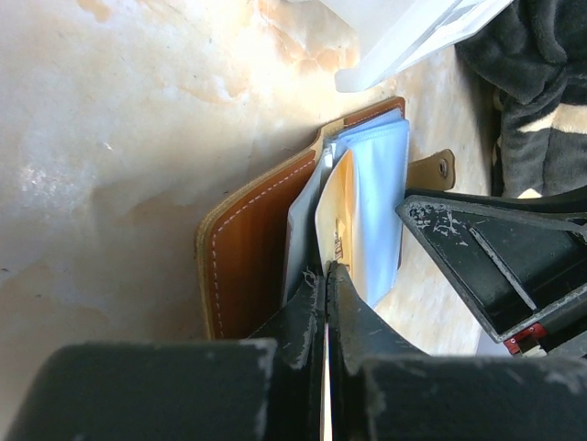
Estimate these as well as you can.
Query: I want the one farther from the camera, the spot at pixel 349,319 or the spot at pixel 183,320.
Result: I think the spot at pixel 183,320.
Query: How far off is the spot at pixel 393,137 from whoever took this picture?
Result: About 17.5 cm from the camera.
Query: How far does the spot at pixel 580,251 lie from the point of view of this shot?
Result: Around 17.1 cm.
Query: Along the viewing direction, how far away is the spot at pixel 4,418?
Result: Depth: 8.3 cm.
Query: Give the depth of the spot at pixel 236,111 relative to the camera.
Result: Maybe 11.7 cm.
Query: Give the depth of the spot at pixel 160,116 relative to the camera.
Result: Close to 9.8 cm.
Query: Please determine how far apart the spot at pixel 183,320 and the spot at pixel 160,116 are.
Result: I get 5.7 cm.
